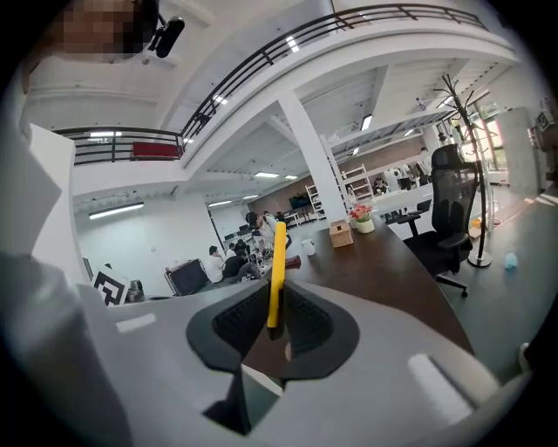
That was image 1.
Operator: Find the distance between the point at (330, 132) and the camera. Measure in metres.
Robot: 2.76
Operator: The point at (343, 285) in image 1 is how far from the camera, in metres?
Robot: 0.44
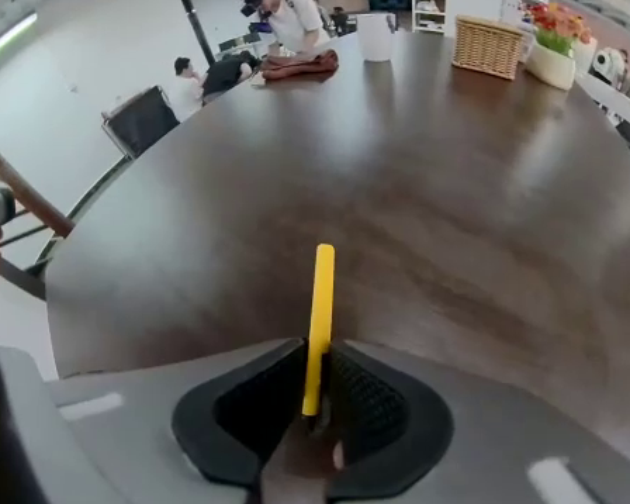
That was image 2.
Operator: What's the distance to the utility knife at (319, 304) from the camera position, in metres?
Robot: 0.11
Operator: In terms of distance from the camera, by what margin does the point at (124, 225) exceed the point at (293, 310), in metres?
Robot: 0.08
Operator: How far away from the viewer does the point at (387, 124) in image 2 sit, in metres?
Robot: 0.19
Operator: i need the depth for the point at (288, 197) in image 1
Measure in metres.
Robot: 5.14
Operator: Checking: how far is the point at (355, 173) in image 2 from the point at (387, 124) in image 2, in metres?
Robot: 0.08
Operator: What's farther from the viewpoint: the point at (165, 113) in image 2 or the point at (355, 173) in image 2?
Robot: point at (165, 113) in image 2
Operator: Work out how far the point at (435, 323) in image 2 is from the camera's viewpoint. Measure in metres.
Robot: 0.10
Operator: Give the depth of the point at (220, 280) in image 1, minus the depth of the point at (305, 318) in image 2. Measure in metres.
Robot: 2.53
